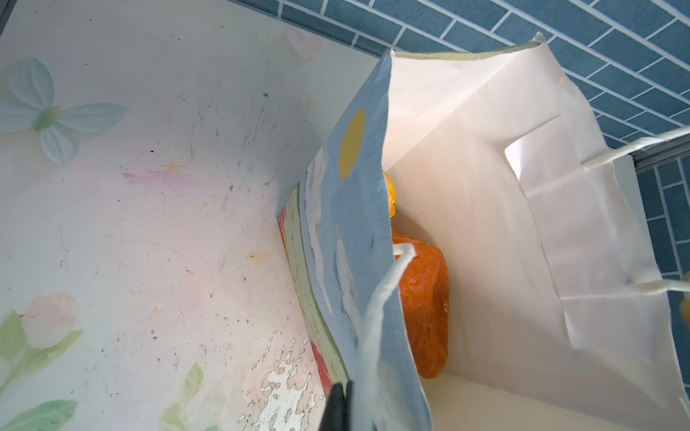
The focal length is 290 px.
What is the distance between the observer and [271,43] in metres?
0.433

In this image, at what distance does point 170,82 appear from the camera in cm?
36.9

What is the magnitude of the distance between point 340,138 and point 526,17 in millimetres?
454

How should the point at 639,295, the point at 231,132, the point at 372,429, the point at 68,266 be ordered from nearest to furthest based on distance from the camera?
the point at 372,429
the point at 639,295
the point at 68,266
the point at 231,132

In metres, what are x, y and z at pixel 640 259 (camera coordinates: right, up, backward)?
(0.156, -0.022, -0.154)

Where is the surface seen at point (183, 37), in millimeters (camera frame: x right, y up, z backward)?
(-213, 218, -391)

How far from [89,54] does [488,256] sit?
47.6 cm

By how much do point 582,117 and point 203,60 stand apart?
0.416m

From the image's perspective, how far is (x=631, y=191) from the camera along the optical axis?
663 mm

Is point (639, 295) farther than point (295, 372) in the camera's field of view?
No

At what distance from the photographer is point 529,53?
0.162 m

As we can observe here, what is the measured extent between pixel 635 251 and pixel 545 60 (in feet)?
0.347

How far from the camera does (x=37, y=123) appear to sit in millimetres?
310

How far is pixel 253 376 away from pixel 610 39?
673mm

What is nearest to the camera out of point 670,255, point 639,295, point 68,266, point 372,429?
point 372,429

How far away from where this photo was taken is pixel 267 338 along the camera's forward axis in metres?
0.326

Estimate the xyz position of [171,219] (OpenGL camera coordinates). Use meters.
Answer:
(-0.196, -0.005, -0.327)

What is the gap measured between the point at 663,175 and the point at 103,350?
109.5 centimetres

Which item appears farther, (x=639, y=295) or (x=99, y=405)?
(x=99, y=405)

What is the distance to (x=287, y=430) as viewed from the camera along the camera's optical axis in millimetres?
309

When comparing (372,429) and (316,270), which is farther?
(316,270)

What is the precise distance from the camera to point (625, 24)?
439 millimetres

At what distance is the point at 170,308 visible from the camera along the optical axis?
30.4 cm
